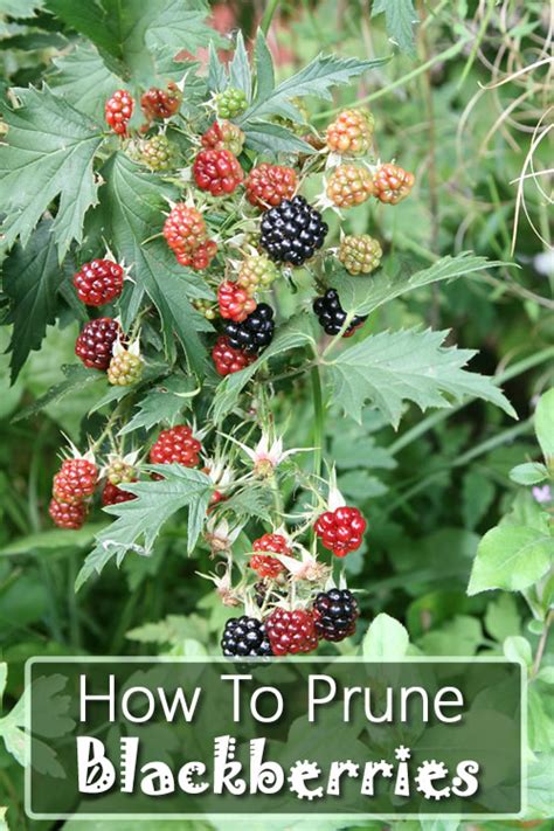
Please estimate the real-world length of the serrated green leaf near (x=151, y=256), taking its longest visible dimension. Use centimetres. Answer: approximately 7.3 cm
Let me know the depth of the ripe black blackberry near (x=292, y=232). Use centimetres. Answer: approximately 47.2 cm
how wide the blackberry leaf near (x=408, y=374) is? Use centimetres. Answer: approximately 3.0 cm
